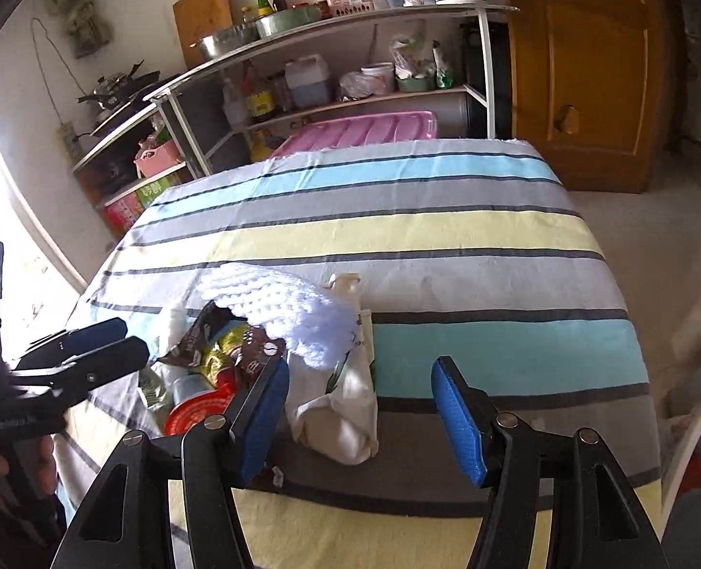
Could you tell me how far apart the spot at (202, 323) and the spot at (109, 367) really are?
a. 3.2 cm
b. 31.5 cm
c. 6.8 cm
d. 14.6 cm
c
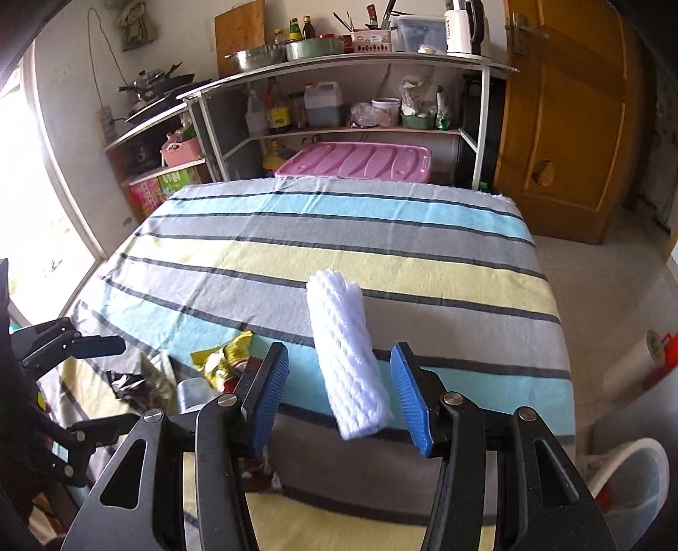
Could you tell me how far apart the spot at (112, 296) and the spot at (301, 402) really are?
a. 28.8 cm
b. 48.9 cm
a
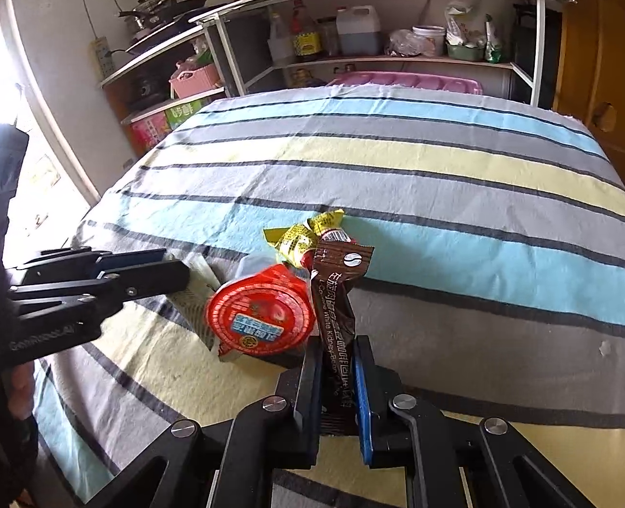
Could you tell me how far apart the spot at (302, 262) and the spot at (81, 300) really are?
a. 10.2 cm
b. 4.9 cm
a
